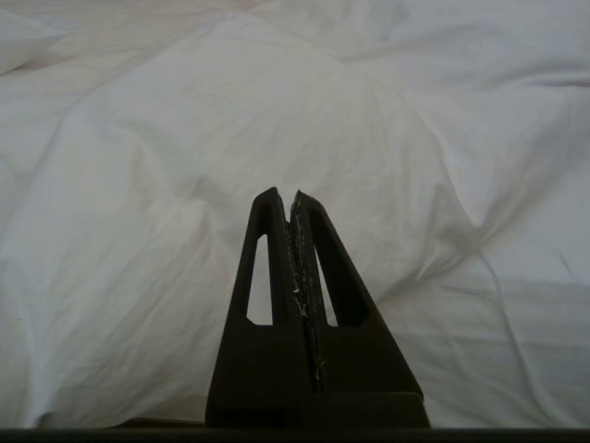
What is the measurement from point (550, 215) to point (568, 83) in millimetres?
121

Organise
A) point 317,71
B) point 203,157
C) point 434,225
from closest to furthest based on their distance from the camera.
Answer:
point 203,157, point 317,71, point 434,225

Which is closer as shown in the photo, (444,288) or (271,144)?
(271,144)

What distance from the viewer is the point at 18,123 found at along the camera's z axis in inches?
15.65

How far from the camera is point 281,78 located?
0.250 m

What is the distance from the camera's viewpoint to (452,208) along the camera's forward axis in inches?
11.63

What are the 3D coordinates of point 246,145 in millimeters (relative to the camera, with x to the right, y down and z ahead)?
(-30, -47, 242)

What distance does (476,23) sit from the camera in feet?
1.300

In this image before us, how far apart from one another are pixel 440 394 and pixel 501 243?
0.160 meters

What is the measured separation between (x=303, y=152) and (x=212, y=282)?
98 millimetres

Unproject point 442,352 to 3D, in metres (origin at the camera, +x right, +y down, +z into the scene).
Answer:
(0.131, 0.118, 0.367)

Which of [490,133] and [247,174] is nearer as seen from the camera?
[247,174]

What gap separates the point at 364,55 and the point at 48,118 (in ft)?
1.124

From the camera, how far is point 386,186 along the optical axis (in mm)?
265

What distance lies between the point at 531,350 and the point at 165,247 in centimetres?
33.1

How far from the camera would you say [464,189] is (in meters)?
0.296

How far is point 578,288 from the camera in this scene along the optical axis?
0.354m

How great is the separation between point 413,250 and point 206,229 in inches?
5.95

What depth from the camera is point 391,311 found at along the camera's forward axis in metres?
0.348

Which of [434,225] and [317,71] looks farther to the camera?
[434,225]

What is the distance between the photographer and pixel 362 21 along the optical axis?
0.466m

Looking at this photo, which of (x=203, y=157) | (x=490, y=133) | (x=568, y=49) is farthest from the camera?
(x=568, y=49)

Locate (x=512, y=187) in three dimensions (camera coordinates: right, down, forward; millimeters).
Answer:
(168, -26, 323)
